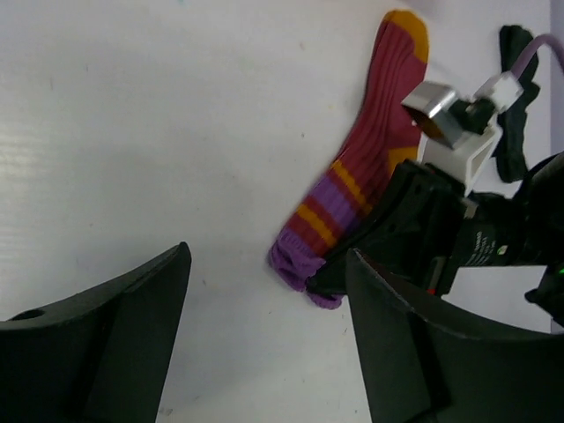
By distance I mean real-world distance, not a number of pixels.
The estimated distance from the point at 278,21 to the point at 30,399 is 28.8 centimeters.
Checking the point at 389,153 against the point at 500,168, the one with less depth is the point at 389,153.
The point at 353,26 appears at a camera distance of 32.6 centimeters.
